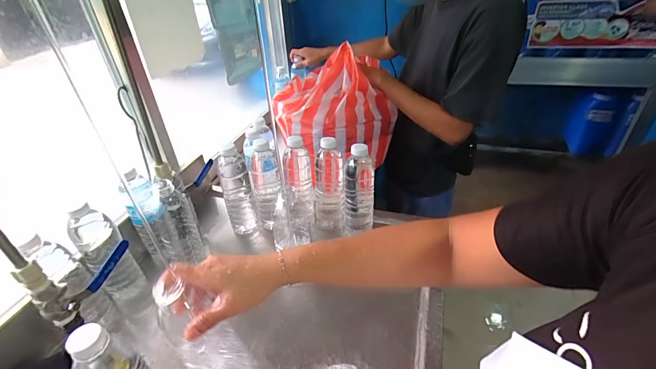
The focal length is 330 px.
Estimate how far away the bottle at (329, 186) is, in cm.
69.6
